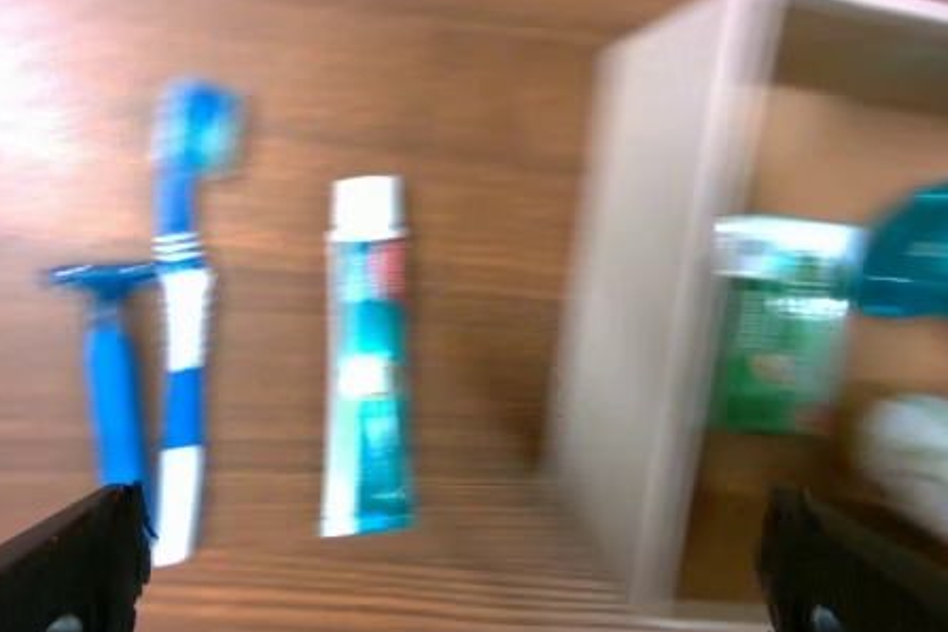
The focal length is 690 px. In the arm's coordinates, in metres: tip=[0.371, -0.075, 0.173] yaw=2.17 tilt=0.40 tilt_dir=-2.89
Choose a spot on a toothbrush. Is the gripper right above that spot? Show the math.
Toothbrush: pixel (198, 113)
Where the gripper would land: (392, 327)
Gap right in the picture ~ -0.072 m
Gap up in the picture ~ 0.079 m
Picture right, in the arm's axes = (cos(yaw), sin(yaw)) = (cos(2.17), sin(2.17)) = (-0.564, 0.826)
Picture up, in the arm's axes = (-sin(yaw), cos(yaw)) = (-0.826, -0.564)
Move = gap right * picture right + gap up * picture up = -0.072 * (-0.564, 0.826) + 0.079 * (-0.826, -0.564) = (-0.025, -0.104) m
New position = tip + move = (0.371, -0.075) + (-0.025, -0.104) = (0.346, -0.179) m
Distance to move = sqrt((-0.025)**2 + (-0.104)**2) = 0.107 m
Lined up (within 0.02 m)? 0.107 >= 0.02, so no
